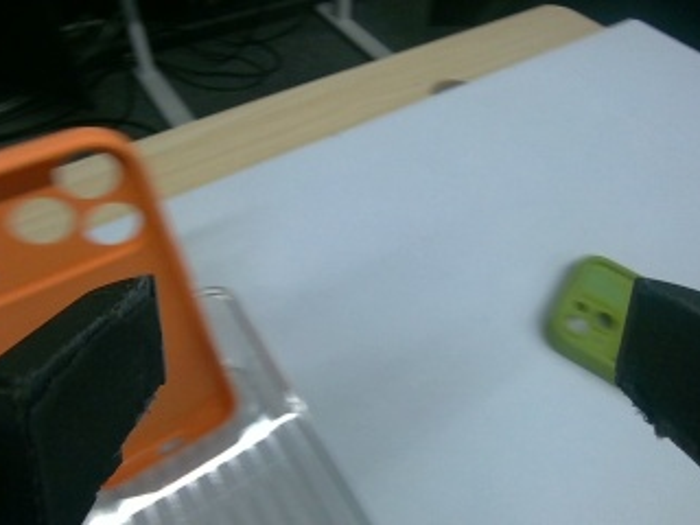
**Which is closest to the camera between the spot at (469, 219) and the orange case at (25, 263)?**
The orange case at (25, 263) is closest.

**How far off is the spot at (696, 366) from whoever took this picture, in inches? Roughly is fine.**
The spot at (696, 366) sits about 3in away.

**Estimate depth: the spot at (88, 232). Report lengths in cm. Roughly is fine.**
Roughly 16cm from the viewpoint.

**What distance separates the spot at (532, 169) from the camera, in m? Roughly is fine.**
Maybe 0.36m.

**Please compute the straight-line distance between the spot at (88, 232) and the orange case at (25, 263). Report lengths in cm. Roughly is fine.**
Somewhere around 2cm.

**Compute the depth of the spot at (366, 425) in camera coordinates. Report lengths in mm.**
Looks like 242mm.

